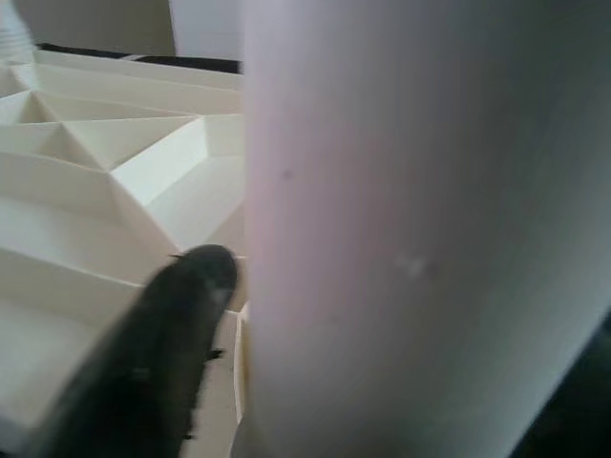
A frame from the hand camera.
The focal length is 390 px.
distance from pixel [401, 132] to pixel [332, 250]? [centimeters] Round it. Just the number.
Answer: 2
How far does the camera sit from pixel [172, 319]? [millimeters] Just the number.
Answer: 66
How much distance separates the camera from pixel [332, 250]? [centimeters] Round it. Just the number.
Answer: 6
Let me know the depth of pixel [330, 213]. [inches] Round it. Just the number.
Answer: 2
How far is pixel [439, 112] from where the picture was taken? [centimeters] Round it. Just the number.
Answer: 5
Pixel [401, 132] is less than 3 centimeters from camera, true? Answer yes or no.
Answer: No
